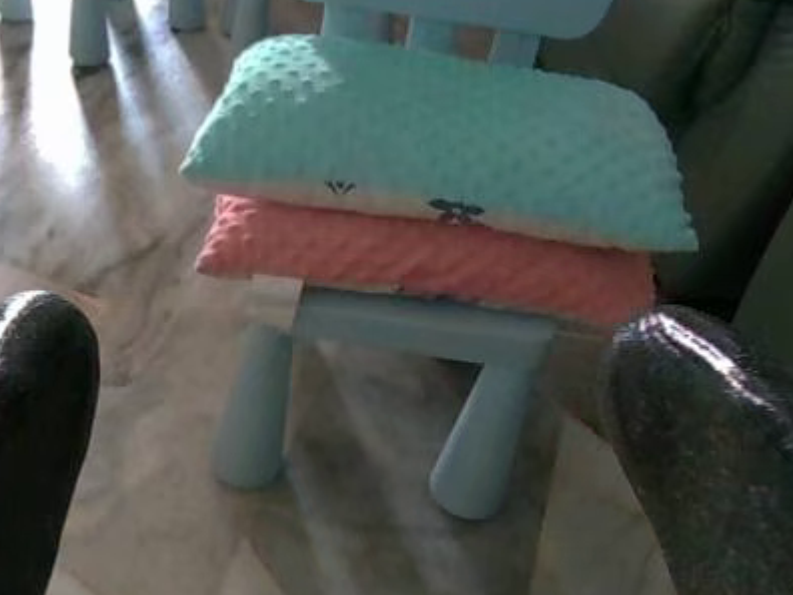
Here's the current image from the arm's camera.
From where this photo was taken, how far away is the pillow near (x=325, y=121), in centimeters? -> 73.6 cm
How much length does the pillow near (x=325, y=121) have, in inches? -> 16.9 in
